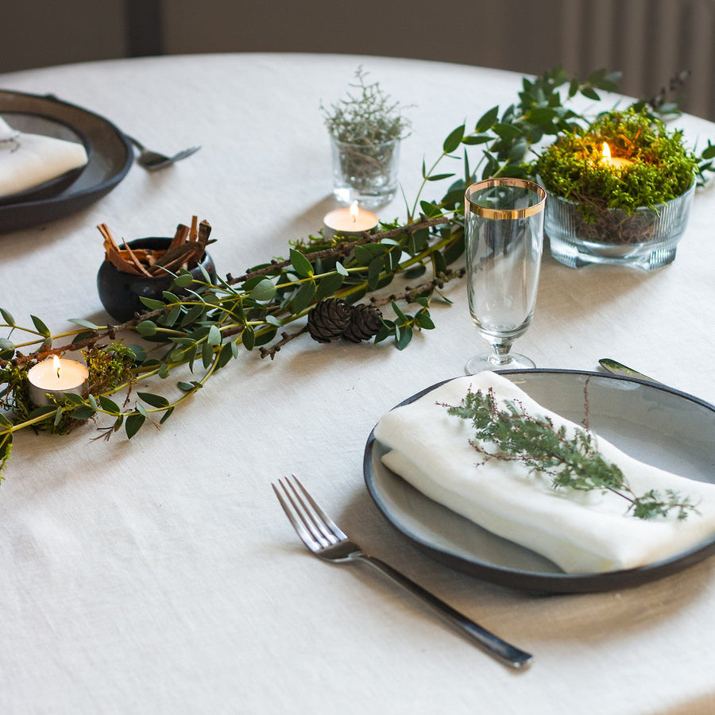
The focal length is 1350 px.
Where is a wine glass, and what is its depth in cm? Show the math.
Position in the image: (503, 264)
Opposite edges: (498, 369), (506, 178)
Apparent size = √((506 − 498)² + (369 − 178)²) = 191 px
Physical size ≈ 11.6 cm
Depth = focal length × physical size ÷ apparent size = 1350 × 11.6 ÷ 191 = 82.0 cm
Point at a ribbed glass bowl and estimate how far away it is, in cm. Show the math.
Position in the image: (617, 233)
Opposite edges: (549, 236), (684, 231)
Apparent size = √((684 − 549)² + (236 − 231)²) = 135 px
Physical size ≈ 9.5 cm
Depth = focal length × physical size ÷ apparent size = 1350 × 9.5 ÷ 135 = 95.0 cm
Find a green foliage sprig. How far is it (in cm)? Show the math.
Position in the image: (556, 454)
Opposite edges: (444, 406), (687, 515)
Apparent size = √((687 − 444)² + (515 − 406)²) = 266 px
Physical size ≈ 14.2 cm
Depth = focal length × physical size ÷ apparent size = 1350 × 14.2 ÷ 266 = 72.1 cm
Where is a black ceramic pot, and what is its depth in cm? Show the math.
Position in the image: (140, 286)
Opposite edges: (100, 297), (210, 256)
Apparent size = √((210 − 100)² + (297 − 256)²) = 117 px
Physical size ≈ 7.8 cm
Depth = focal length × physical size ÷ apparent size = 1350 × 7.8 ÷ 117 = 90.0 cm
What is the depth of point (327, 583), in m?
0.704
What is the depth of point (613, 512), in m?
0.691
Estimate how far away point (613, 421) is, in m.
0.789
